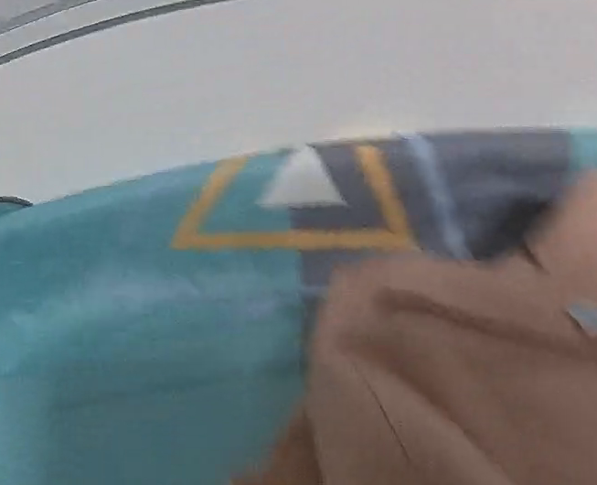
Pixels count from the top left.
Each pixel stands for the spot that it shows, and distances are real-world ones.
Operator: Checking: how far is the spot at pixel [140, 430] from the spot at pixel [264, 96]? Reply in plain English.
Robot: ~18.4 cm
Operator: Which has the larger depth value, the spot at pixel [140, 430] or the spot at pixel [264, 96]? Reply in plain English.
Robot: The spot at pixel [264, 96] lies farther out.
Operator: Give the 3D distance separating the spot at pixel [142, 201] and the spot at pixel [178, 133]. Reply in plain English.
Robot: roughly 4.3 cm
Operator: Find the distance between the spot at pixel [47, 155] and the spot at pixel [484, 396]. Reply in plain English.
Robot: That's roughly 28.0 cm.
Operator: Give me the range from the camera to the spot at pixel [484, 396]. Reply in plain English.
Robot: That's 17.7 cm.
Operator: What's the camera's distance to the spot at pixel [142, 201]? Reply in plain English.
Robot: Depth: 31.0 cm.
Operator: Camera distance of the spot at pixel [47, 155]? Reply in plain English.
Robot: Depth: 32.0 cm.
